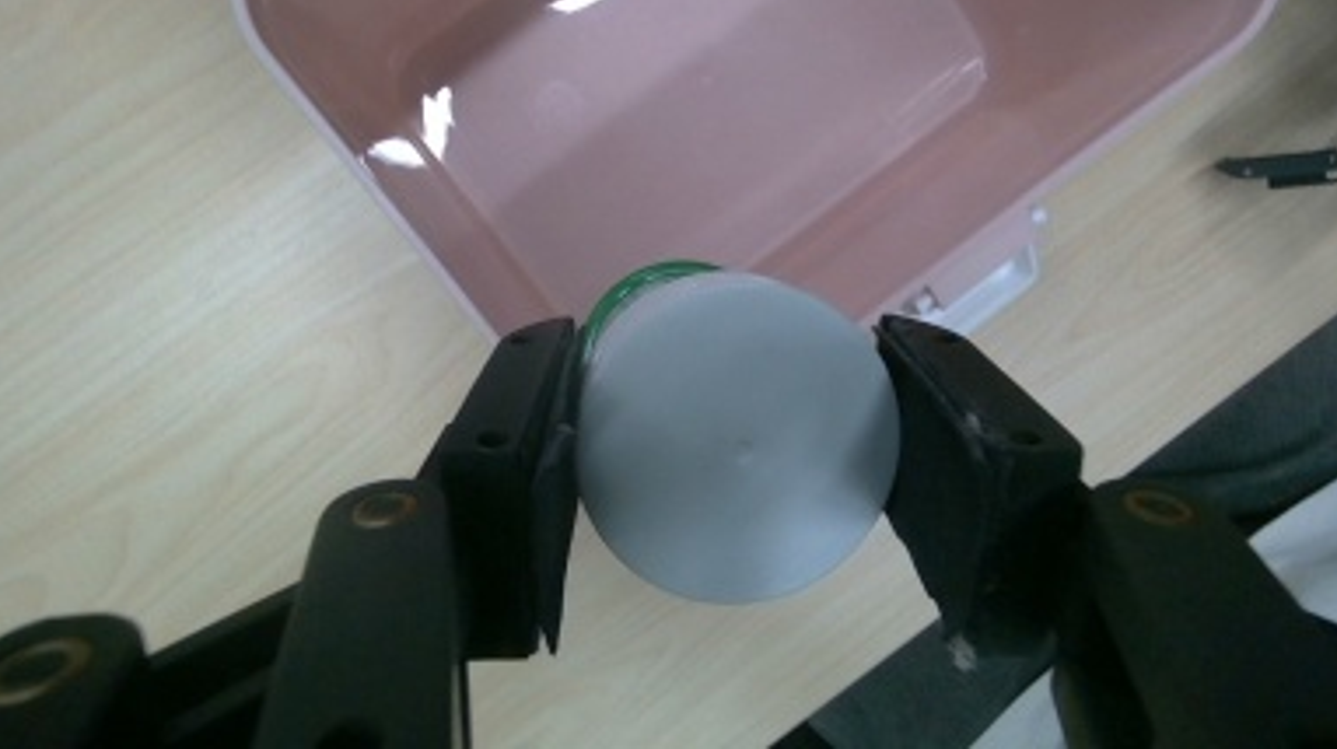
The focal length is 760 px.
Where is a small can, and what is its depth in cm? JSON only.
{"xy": [736, 435], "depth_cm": 9.1}
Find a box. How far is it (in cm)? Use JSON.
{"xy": [754, 82], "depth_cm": 29.9}
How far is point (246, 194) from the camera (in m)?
0.280
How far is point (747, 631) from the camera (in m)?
0.329
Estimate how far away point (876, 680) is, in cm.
43.7
